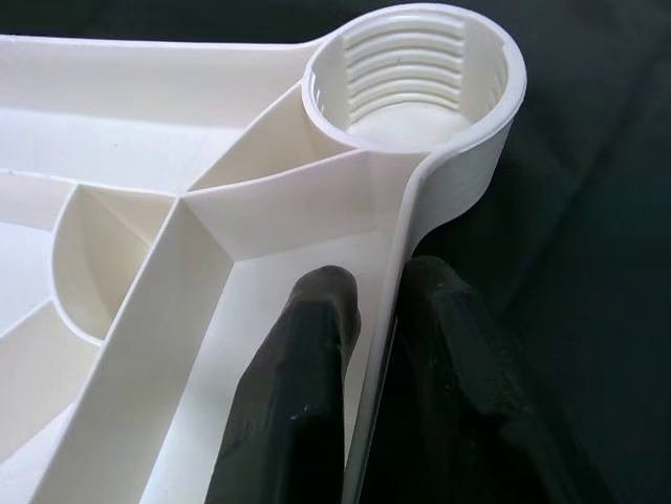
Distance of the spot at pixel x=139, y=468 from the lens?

About 11.3 cm from the camera.

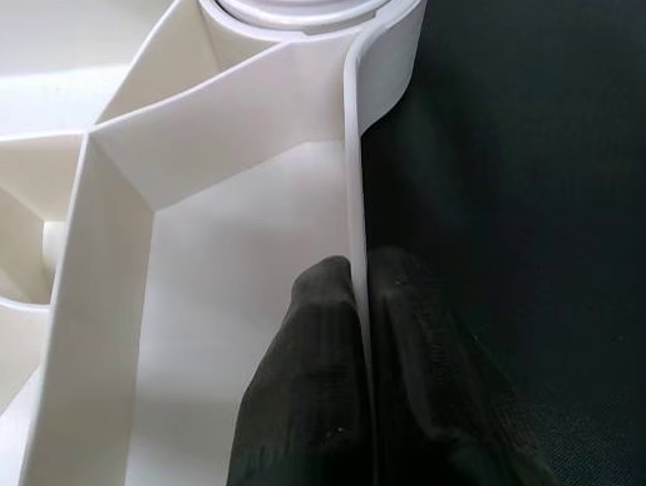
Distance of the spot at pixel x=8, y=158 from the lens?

About 11.2 cm from the camera.

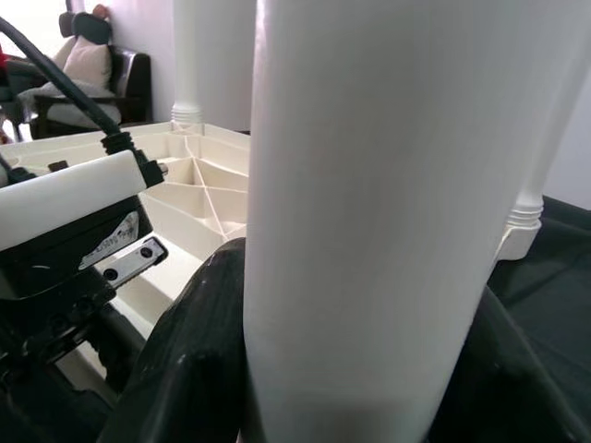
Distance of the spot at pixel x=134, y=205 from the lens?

About 12.6 cm from the camera.

